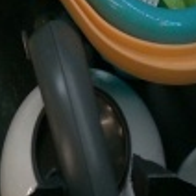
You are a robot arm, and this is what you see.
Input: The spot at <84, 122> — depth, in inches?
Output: around 4.4 in
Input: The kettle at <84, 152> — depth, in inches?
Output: around 4.3 in
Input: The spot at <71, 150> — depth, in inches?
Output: around 4.3 in
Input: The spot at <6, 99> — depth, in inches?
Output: around 8.5 in
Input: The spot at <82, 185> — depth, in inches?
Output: around 4.2 in
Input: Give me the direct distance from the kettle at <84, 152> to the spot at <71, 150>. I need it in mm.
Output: around 5 mm
